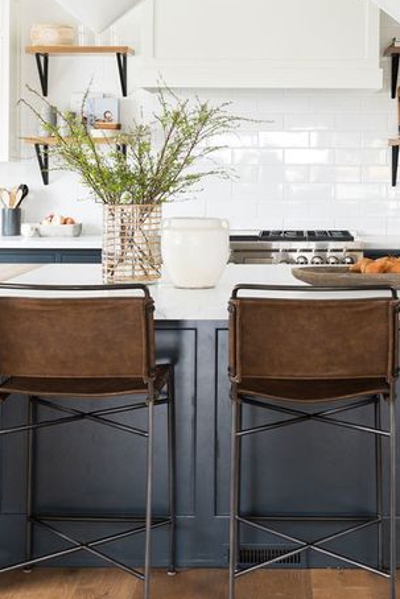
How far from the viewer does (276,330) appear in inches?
122

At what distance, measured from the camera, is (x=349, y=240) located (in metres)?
6.07

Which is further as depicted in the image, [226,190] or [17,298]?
[226,190]

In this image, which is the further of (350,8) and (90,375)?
(350,8)

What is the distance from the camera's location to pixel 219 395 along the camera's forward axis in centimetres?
356

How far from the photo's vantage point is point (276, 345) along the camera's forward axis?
3.10 metres

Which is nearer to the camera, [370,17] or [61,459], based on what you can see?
[61,459]

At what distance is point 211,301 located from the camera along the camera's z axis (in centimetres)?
349

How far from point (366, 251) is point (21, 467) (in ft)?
9.75

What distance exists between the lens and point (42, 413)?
12.0 feet

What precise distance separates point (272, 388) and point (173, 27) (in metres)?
3.32

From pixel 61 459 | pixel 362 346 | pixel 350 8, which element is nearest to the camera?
pixel 362 346

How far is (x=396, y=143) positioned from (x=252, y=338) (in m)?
3.49

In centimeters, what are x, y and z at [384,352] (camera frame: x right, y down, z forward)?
(53, 15, 310)

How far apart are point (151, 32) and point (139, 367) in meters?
3.29

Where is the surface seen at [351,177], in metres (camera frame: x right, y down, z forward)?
(0.92, -0.74, 6.48)

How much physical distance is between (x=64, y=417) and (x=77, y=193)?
10.8 feet

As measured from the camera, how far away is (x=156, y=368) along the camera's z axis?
333 centimetres

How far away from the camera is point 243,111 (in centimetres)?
644

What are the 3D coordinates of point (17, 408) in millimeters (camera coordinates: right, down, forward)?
(-585, 343, 3599)

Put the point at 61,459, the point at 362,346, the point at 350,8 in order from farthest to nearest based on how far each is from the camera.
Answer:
1. the point at 350,8
2. the point at 61,459
3. the point at 362,346

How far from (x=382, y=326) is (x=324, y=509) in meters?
0.81

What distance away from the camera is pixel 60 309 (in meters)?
3.12
